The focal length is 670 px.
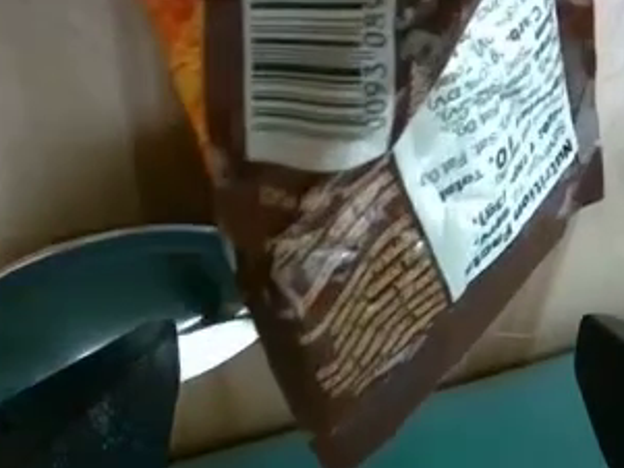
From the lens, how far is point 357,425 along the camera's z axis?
113mm

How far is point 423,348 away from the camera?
0.377ft

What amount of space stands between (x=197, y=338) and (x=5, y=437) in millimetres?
46

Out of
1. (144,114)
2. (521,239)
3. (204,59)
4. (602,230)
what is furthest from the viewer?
(602,230)

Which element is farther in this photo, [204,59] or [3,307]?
[3,307]

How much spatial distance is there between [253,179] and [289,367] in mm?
31

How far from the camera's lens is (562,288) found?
15.5 cm

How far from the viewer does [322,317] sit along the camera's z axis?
0.096m

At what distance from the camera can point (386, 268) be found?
9.8 cm

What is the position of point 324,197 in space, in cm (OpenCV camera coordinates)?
(0.2, -0.5, 8.5)

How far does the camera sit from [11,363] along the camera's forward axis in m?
0.106

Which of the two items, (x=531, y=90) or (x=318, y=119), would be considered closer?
(x=318, y=119)

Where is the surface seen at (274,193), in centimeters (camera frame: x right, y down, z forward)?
(-0.4, -0.5, 8.1)

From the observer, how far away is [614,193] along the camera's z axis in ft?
0.459

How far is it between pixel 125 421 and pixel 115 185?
36 mm

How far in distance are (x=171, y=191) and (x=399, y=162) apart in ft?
0.122

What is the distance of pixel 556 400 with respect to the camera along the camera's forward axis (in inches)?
5.85

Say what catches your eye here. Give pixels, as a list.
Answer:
- brown snack packet (384, 141)
